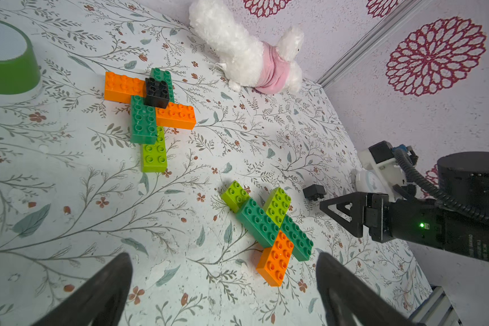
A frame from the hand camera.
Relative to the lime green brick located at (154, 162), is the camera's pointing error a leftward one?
no
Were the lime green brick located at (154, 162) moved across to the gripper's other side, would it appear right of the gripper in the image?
yes
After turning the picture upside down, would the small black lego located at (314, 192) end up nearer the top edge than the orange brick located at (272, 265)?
no
